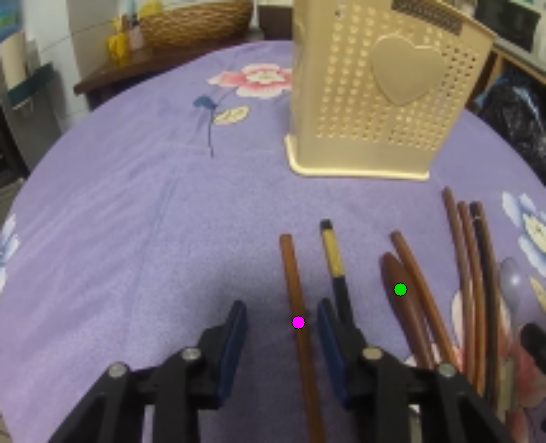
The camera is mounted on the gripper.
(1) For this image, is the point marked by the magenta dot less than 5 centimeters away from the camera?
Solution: no
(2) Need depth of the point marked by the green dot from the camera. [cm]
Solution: about 12.3 centimeters
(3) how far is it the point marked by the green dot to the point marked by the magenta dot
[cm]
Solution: about 6.0 centimeters
